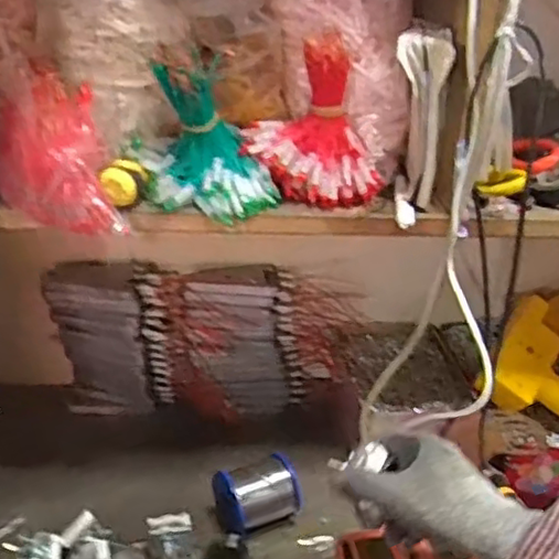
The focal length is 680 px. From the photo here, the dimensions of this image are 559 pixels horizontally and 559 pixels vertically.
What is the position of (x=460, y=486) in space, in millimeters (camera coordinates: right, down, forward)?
(115, 132, 409)

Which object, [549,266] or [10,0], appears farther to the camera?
[549,266]

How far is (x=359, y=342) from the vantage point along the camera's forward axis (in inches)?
33.17

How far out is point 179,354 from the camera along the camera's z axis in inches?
32.09

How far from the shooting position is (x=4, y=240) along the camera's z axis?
33.77 inches

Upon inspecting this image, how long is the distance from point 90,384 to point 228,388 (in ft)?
0.53

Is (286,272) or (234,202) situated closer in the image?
(234,202)

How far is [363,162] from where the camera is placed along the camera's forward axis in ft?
1.86

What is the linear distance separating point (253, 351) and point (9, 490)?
0.29 meters

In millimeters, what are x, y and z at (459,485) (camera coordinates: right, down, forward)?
(115, 132, 411)

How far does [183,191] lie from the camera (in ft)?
1.79

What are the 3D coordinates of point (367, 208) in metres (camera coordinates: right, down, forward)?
(0.076, -0.058, 0.580)

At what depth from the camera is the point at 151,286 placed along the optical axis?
2.591ft

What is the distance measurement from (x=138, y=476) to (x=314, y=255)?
333mm

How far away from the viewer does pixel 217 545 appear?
0.59 metres

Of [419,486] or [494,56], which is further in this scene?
[494,56]

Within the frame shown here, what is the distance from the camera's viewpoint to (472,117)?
51.6cm

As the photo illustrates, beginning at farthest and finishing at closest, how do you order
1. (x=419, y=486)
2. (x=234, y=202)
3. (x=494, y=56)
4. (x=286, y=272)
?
(x=286, y=272)
(x=234, y=202)
(x=494, y=56)
(x=419, y=486)

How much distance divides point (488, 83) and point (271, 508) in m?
0.41

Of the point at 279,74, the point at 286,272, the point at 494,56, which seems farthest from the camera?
the point at 286,272

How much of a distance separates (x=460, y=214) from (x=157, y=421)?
1.552ft

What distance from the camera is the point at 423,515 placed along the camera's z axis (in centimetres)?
40.2

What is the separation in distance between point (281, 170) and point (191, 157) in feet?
0.23
